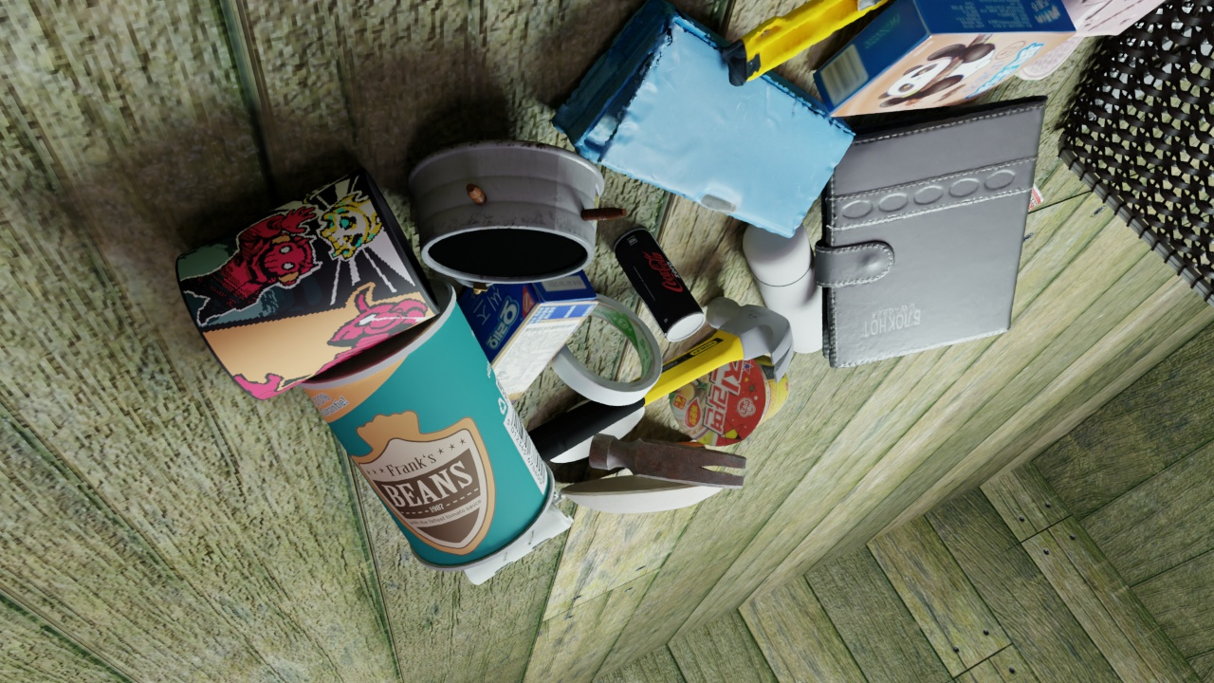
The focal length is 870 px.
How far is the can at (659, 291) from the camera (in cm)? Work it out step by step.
Opposite edges: (625, 232), (692, 336)
Physical span parallel to the image plane ≈ 8.6 cm
Span in pixels = √((692 - 625)² + (336 - 232)²) = 124 px
Depth = focal length · physical span / span in pixels = 870 · 8.6 / 124 = 60.3 cm
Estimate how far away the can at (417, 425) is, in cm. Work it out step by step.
Opposite edges: (381, 342), (517, 548)
Physical span parallel to the image plane ≈ 14.6 cm
Span in pixels = √((517 - 381)² + (548 - 342)²) = 247 px
Depth = focal length · physical span / span in pixels = 870 · 14.6 / 247 = 51.4 cm
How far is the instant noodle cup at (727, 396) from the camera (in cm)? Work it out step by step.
Opposite edges: (680, 431), (786, 376)
Physical span parallel to the image plane ≈ 11.9 cm
Span in pixels = √((786 - 680)² + (431 - 376)²) = 119 px
Depth = focal length · physical span / span in pixels = 870 · 11.9 / 119 = 87.0 cm
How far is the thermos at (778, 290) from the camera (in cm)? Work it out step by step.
Opposite edges: (765, 230), (803, 354)
Physical span parallel to the image plane ≈ 11.3 cm
Span in pixels = √((803 - 765)² + (354 - 230)²) = 130 px
Depth = focal length · physical span / span in pixels = 870 · 11.3 / 130 = 75.6 cm
